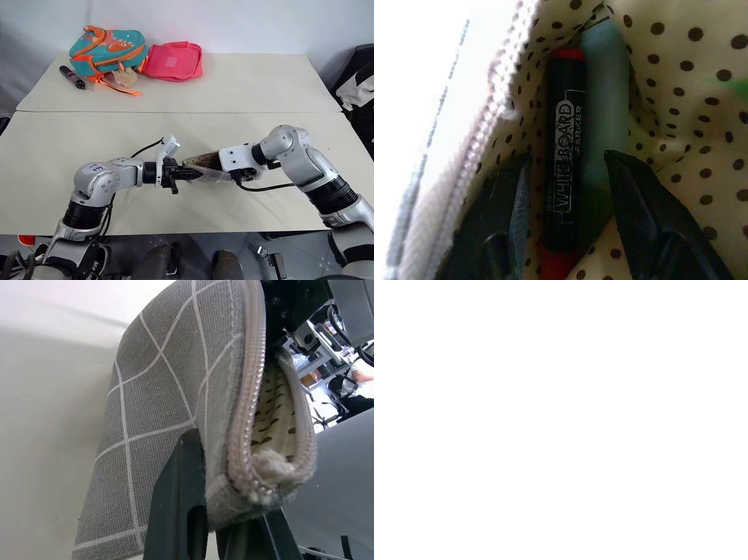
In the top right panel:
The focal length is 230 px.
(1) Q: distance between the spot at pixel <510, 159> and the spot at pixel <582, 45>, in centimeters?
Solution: ~6.3 cm.
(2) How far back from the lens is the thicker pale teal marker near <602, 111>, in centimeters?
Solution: ~10.9 cm.
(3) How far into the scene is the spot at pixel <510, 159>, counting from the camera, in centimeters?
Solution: ~9.0 cm.
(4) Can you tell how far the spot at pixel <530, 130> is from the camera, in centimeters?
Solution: ~11.0 cm.
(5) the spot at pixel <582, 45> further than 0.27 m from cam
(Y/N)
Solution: N.
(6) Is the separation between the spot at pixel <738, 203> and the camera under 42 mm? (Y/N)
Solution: N.
